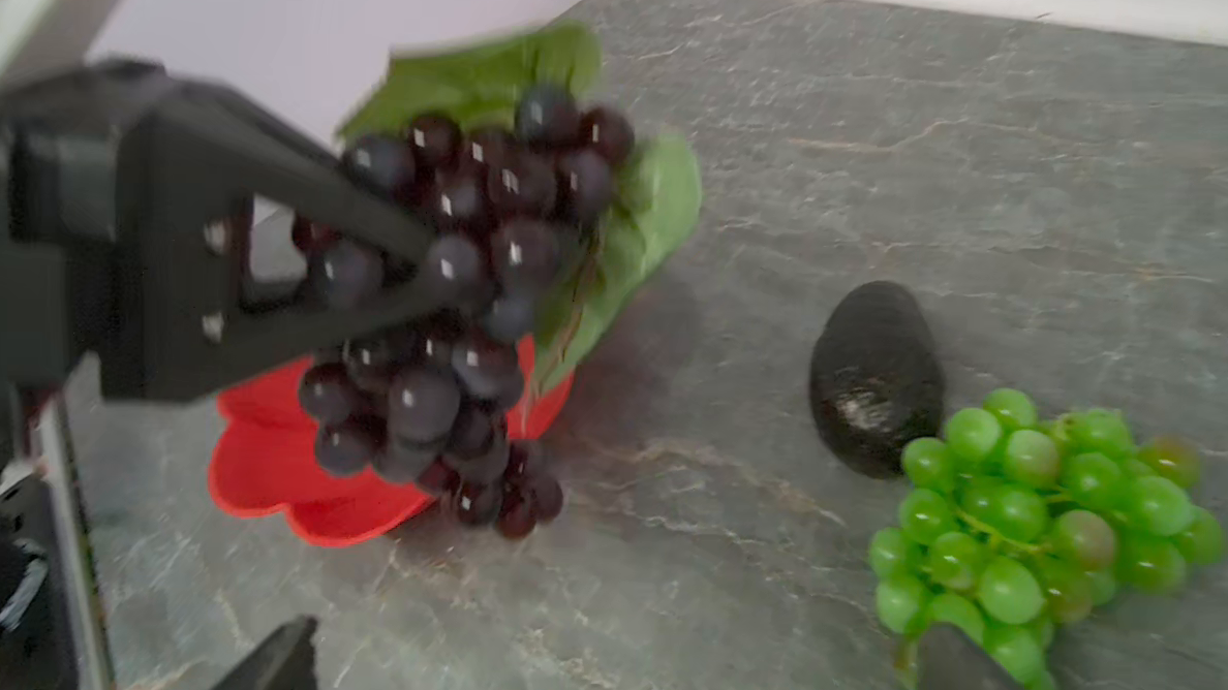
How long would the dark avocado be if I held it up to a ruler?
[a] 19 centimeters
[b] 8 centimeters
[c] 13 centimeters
b
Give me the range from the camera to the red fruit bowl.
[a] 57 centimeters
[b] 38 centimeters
b
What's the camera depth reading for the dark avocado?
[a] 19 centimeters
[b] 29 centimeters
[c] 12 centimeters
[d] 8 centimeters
b
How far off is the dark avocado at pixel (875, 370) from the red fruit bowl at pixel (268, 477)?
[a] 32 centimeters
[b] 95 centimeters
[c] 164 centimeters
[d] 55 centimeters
a
